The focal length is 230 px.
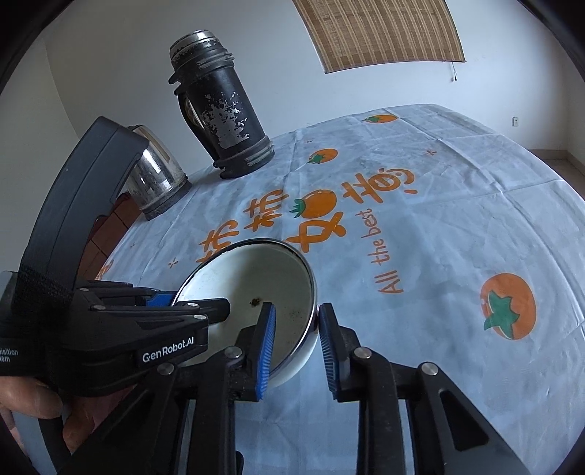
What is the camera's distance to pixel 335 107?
4.445 feet

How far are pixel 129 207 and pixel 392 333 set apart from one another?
98.72 inches

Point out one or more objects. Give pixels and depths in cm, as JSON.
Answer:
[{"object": "thermos", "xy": [223, 109], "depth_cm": 33.3}]

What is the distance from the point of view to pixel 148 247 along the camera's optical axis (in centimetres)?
36.5

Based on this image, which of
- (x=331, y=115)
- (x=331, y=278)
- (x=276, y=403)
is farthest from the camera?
(x=331, y=115)

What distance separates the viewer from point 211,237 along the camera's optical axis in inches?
11.35

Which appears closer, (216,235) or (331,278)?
(331,278)

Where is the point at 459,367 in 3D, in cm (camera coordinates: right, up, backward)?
(9.6, -6.8, -9.2)

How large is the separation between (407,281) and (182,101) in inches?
19.60

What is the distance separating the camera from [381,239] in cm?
18.4

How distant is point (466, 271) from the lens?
0.131 meters

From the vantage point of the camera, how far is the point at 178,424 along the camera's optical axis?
0.145 feet

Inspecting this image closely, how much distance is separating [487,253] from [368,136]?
1.047ft

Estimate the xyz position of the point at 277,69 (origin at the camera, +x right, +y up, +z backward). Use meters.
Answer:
(-0.119, 1.262, -1.173)

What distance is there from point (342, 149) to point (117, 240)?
2200 mm

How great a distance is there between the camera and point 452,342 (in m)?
0.104

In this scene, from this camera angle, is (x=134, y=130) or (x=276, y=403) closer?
(x=276, y=403)

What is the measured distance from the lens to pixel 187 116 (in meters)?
0.370
